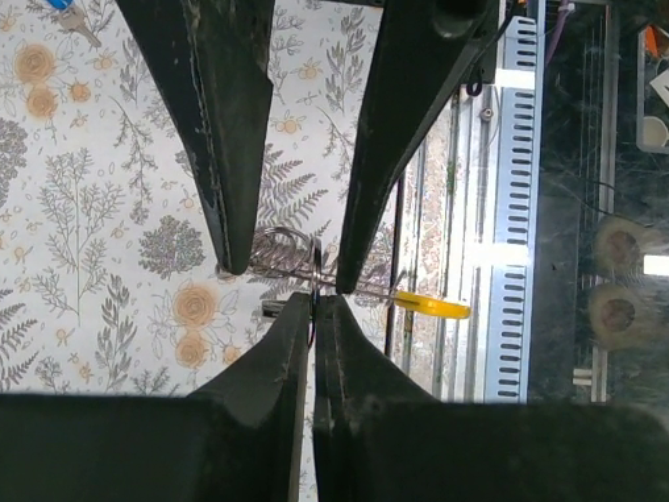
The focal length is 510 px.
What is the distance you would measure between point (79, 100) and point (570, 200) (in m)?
0.487

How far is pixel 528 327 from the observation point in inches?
19.07

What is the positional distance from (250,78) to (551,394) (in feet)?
1.497

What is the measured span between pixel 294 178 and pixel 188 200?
10.3cm

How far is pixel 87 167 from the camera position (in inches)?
19.05

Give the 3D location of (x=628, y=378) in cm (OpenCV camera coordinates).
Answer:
(27.6, 12.0, 48.5)

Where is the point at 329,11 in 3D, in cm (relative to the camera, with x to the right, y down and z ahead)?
(-0.5, -23.9, 50.3)

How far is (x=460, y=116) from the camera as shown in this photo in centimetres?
49.9

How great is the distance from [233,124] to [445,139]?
41.1 centimetres

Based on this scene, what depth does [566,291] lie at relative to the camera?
1.605 ft

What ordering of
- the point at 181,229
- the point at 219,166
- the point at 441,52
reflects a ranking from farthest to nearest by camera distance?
1. the point at 181,229
2. the point at 219,166
3. the point at 441,52

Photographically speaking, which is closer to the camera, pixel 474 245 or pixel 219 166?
pixel 219 166

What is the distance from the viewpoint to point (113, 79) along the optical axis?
491 millimetres

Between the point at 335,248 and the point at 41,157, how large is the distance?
297 mm

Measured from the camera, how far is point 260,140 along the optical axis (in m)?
0.139

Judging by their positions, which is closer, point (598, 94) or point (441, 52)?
point (441, 52)

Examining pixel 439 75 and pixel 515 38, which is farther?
pixel 515 38

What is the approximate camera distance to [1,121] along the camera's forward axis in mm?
485

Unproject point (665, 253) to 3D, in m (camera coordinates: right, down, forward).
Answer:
(0.318, 0.002, 0.495)

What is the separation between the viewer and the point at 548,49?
507 mm

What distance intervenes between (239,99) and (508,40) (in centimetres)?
47.1

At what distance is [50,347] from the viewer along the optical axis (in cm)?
47.1

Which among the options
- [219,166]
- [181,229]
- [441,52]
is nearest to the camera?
[441,52]
